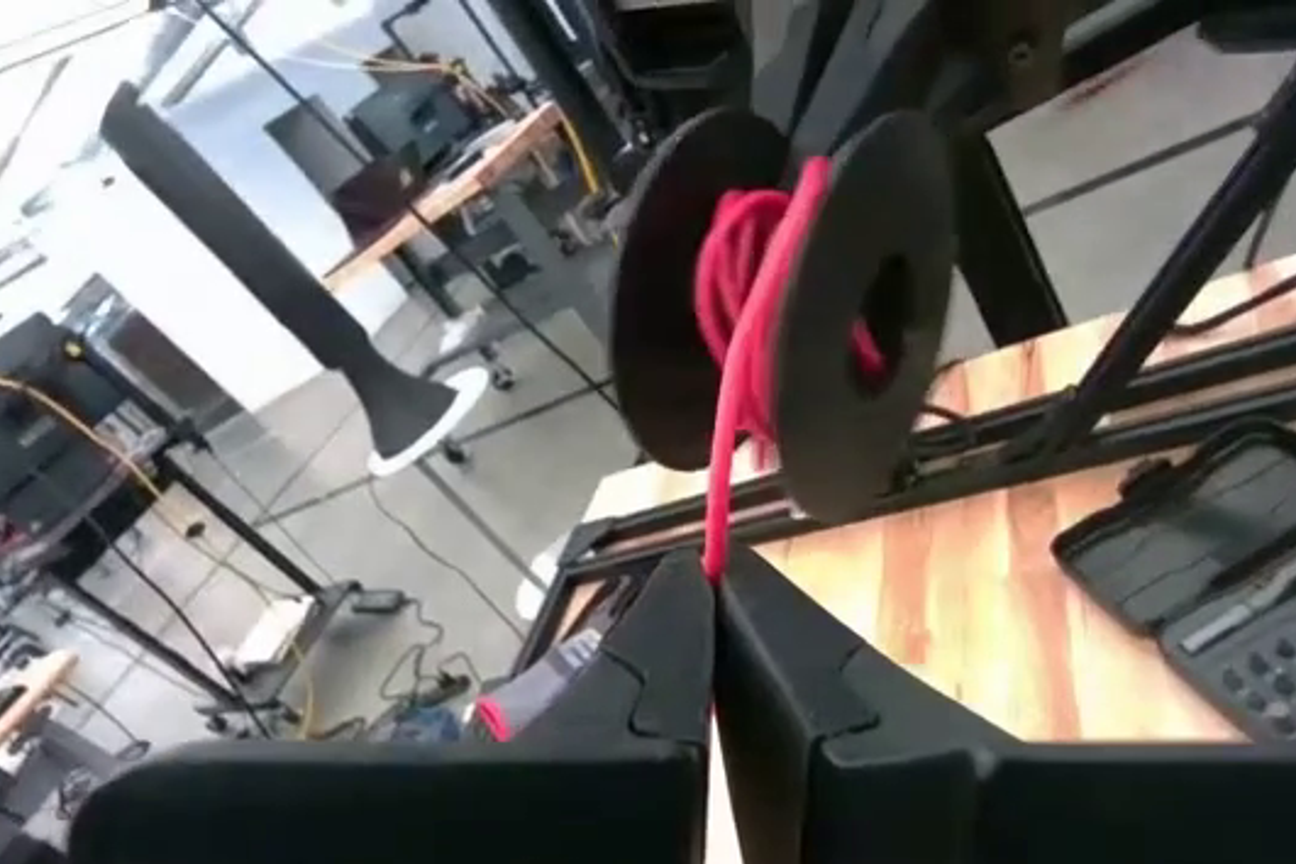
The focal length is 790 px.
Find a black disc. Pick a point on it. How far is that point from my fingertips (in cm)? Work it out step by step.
Where the fingertips would meet: at (716, 585), depth ≈ 11.0 cm
Black disc: at (721, 154), depth ≈ 13.9 cm
Forward = object depth − fingertip depth = 13.9 − 11.0 = 2.9 cm
Right of the fingertips ≈ 0.4 cm
Down from the fingertips ≈ -7.0 cm
Straight-line distance = √(forward² + right² + down²) = √(2.9² + 0.4² + (-7.0)²) = 7.6 cm
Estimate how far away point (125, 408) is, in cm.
262.0
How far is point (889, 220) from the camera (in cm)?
12.6
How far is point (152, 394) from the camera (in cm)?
268.3
